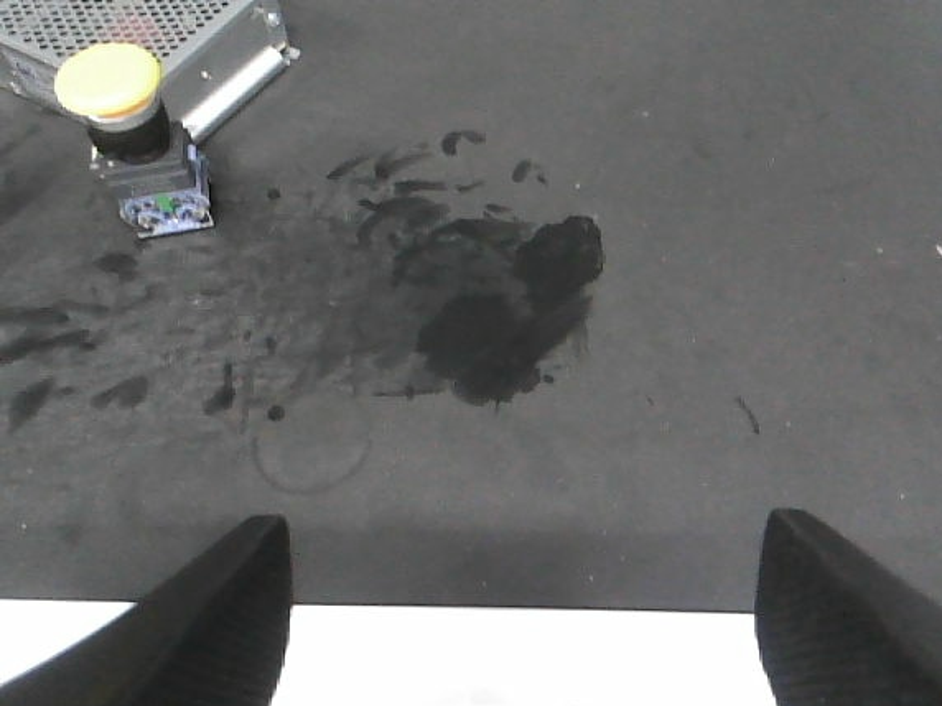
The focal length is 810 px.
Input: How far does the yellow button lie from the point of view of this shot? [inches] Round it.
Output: 12 inches
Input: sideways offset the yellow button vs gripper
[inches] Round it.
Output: left by 6 inches
